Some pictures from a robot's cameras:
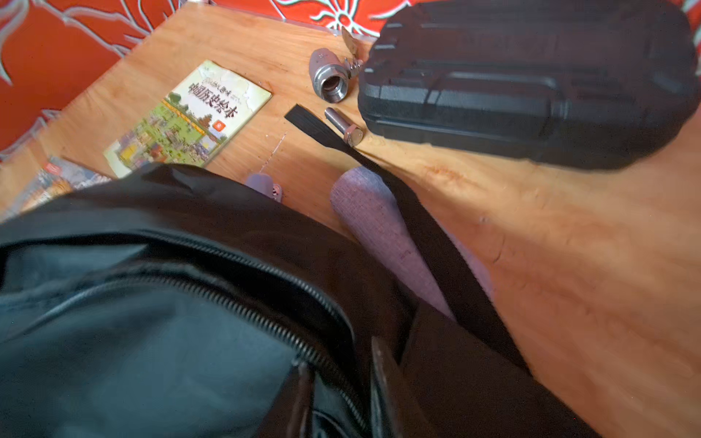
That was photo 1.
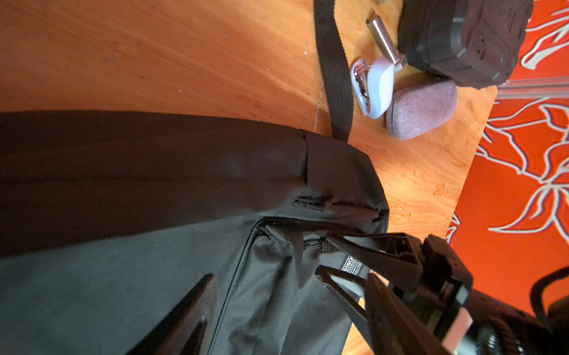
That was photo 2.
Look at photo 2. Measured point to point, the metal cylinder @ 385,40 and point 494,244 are 627 mm apart.
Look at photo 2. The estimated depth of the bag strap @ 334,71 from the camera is 203 mm.
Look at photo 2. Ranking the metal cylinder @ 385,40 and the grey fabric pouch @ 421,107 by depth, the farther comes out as the grey fabric pouch.
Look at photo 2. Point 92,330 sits 123 mm from the camera.
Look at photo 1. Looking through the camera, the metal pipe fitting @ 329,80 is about 313 mm away.
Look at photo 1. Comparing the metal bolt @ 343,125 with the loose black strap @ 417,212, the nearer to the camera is the loose black strap.
